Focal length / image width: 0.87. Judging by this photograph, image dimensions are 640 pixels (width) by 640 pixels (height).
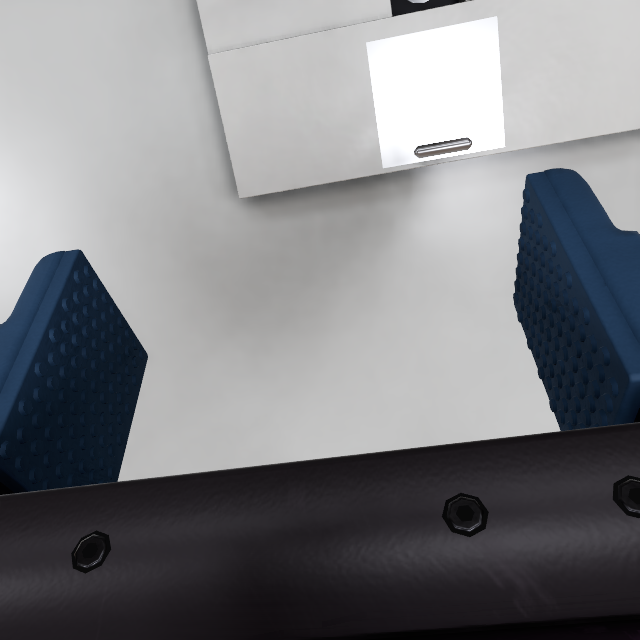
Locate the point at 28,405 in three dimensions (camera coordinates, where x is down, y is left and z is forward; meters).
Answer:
(0.015, 0.051, 0.097)

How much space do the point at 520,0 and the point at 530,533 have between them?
0.221m

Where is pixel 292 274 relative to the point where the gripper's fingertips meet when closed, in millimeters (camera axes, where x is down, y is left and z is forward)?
(-12, 11, 143)

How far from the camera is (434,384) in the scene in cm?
29.1

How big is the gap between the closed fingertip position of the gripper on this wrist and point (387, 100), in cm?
13.1

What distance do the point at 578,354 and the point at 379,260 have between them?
0.587ft

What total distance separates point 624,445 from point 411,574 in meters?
0.028

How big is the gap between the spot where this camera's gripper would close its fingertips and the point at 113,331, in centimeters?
4.8

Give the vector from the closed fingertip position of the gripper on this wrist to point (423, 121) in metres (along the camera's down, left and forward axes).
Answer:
(-0.072, -0.045, 0.102)

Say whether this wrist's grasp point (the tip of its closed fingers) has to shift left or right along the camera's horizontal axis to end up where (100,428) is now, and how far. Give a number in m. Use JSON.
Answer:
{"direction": "left", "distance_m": 0.045}

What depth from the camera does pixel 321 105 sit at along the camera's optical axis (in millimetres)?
233

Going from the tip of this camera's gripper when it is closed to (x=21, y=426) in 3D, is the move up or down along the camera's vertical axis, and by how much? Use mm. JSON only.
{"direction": "down", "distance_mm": 28}

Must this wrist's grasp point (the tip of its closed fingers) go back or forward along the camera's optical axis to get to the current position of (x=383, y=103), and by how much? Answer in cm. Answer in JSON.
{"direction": "forward", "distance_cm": 10.0}

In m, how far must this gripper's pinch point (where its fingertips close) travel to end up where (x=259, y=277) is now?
0.148

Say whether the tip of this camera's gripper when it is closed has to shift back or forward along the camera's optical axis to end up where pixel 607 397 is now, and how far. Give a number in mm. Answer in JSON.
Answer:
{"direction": "back", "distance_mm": 47}

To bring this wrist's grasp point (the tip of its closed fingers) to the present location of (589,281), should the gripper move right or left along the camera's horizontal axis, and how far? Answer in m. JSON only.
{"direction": "right", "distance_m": 0.045}

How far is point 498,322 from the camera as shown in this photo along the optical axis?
277mm

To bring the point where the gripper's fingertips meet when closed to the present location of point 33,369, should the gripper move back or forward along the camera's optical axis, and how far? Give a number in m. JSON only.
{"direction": "back", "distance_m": 0.030}

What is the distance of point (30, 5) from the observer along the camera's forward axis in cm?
23.9

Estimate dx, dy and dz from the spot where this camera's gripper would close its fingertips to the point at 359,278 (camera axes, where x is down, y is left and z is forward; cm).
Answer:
(-1.0, -2.2, 14.2)
